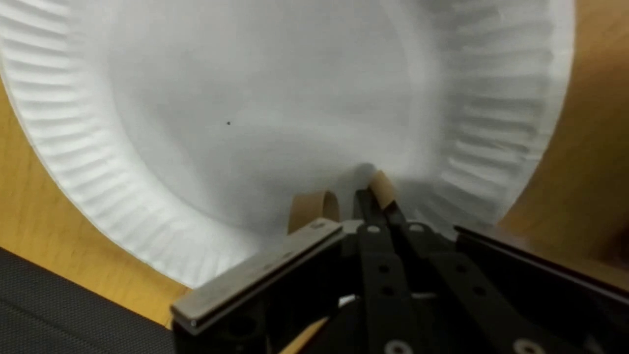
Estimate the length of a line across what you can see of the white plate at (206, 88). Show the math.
Real size ≈ 22.1 cm
Opposite edges: (30, 143), (548, 143)
Size in the image = 548 - 30 = 518 px
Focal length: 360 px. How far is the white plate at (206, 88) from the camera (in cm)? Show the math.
Distance = focal length × real size / size in the image = 360 × 22.1 / 518 = 15.4 cm
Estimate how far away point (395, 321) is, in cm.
7.6
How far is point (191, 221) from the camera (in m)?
0.198
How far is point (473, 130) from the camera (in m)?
0.148
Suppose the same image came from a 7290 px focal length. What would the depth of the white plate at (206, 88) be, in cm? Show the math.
Distance = focal length × real size / size in the image = 7290 × 22.1 / 518 = 311.0 cm
